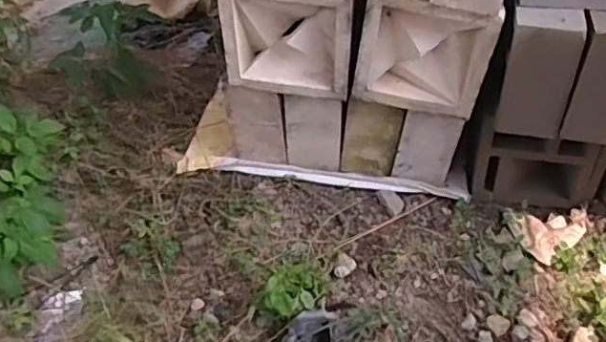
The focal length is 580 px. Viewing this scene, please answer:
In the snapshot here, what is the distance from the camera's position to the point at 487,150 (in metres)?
0.976

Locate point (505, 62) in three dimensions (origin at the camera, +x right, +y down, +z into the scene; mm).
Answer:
(299, -160, 819)

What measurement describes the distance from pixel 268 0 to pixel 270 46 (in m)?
0.095

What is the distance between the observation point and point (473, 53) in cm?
85.9

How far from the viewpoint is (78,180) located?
3.665ft

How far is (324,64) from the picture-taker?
94.4cm

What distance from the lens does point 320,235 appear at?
1029 millimetres

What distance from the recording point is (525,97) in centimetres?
84.4

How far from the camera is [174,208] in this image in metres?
1.087

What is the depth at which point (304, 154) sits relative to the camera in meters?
1.087

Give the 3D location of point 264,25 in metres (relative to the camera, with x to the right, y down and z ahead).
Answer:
(-0.057, -0.229, 0.915)

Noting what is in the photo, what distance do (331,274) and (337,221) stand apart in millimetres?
108

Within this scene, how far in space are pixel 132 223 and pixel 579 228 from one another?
781 mm

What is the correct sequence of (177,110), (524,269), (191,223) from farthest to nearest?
(177,110)
(191,223)
(524,269)

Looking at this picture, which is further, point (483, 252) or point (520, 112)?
point (483, 252)

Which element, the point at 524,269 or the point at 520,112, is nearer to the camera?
the point at 520,112

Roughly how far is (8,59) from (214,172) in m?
0.485

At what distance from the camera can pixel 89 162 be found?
113.2 cm

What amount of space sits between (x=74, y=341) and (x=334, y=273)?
0.417m

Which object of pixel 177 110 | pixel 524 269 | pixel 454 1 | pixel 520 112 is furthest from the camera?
pixel 177 110

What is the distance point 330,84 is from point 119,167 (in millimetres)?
427

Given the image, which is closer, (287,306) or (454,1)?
(454,1)

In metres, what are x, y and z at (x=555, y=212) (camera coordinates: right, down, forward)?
(0.461, 0.076, 1.011)
